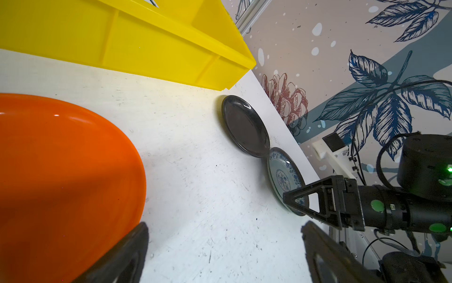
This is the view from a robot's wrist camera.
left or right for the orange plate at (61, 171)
Left
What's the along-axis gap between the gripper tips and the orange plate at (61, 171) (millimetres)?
Approx. 42 mm
